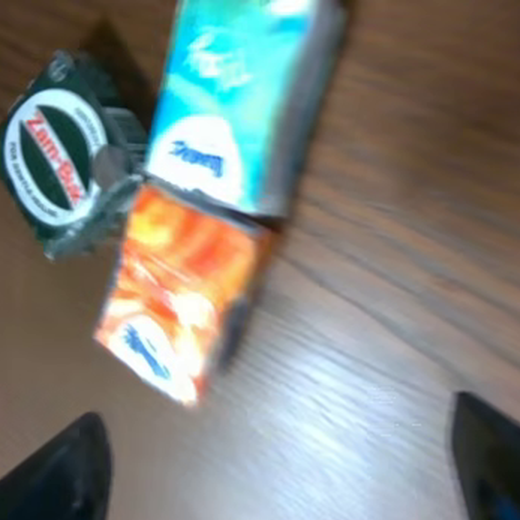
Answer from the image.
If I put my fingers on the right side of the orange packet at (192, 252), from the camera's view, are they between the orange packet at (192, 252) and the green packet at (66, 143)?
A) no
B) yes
A) no

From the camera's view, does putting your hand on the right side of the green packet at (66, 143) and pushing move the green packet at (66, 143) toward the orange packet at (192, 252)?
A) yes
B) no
B) no

